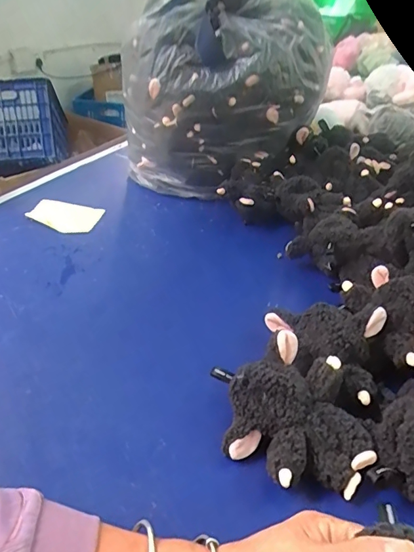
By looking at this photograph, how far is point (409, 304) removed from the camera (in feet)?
1.511

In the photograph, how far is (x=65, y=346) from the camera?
1.636 feet

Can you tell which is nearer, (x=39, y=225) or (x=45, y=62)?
(x=39, y=225)

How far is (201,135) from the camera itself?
74.8 centimetres

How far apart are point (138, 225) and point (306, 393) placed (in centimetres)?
44.1

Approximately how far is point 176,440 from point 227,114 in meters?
0.537

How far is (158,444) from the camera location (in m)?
0.406

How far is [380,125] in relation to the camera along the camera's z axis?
109.5 centimetres

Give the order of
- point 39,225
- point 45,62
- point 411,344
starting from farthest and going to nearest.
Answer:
point 45,62 > point 39,225 > point 411,344

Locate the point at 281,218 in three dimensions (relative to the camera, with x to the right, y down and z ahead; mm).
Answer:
(127, -97, 732)

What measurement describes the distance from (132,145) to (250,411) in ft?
1.994

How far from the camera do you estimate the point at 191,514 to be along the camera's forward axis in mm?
357

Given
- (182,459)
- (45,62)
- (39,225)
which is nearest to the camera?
(182,459)

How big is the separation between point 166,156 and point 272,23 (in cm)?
28.0

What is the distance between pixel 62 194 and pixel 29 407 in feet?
1.461

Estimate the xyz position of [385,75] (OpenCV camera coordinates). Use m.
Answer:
(0.505, -0.568, 1.222)

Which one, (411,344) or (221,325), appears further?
(221,325)

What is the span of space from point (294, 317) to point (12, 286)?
37.6cm

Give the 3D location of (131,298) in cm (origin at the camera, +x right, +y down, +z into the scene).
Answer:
(-10.1, 3.1, 56.9)

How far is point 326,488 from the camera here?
37.0 centimetres

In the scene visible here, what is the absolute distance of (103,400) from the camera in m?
0.445

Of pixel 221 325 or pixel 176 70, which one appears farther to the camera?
pixel 176 70

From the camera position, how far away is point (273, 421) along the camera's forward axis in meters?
0.391
